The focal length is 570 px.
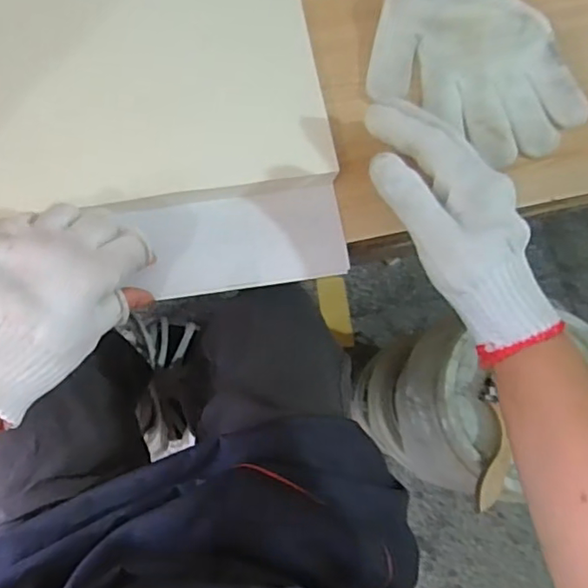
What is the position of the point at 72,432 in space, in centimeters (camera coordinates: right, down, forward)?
(-20.4, 12.8, 49.5)

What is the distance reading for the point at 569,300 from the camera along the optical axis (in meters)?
1.391

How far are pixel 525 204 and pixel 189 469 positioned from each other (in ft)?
1.127

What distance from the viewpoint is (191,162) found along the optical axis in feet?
1.286

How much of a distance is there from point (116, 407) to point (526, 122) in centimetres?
42.8

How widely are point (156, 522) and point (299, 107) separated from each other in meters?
0.350

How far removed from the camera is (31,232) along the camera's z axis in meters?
0.294

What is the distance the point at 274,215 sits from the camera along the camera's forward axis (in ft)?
1.346

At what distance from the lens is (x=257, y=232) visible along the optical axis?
406 mm

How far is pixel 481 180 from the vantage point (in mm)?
361

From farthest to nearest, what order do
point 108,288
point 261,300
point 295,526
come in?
point 261,300, point 295,526, point 108,288

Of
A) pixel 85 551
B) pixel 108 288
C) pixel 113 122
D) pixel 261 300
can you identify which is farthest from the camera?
pixel 261 300

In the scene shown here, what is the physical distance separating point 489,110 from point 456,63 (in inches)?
1.67

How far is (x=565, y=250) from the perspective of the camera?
1.417 metres

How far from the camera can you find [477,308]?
368mm

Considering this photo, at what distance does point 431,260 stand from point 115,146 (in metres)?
0.226

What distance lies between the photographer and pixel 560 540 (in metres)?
0.372

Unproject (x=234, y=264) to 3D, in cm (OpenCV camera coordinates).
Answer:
(-4.5, -2.1, 40.1)

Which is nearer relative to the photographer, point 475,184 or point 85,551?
point 475,184

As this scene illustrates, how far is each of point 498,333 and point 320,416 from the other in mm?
205

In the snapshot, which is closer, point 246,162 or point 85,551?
point 246,162

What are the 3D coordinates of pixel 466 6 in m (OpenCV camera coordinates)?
(0.120, -0.210, 0.448)

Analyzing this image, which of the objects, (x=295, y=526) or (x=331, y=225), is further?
(x=295, y=526)
